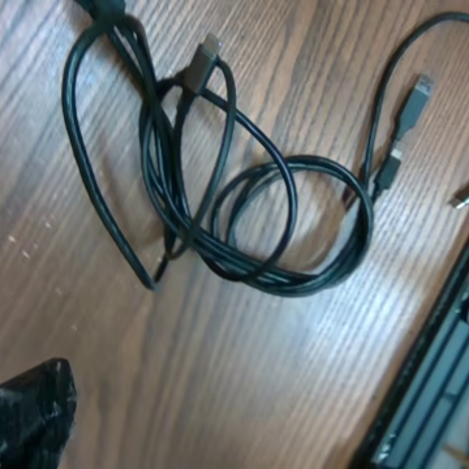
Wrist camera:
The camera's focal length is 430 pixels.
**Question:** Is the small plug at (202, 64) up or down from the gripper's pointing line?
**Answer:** The gripper should go up.

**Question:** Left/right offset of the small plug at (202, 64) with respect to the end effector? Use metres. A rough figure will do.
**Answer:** Probably 0.04 m to the left.

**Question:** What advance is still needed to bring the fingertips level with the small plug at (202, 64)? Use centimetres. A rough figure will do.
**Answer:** 16 cm ahead.

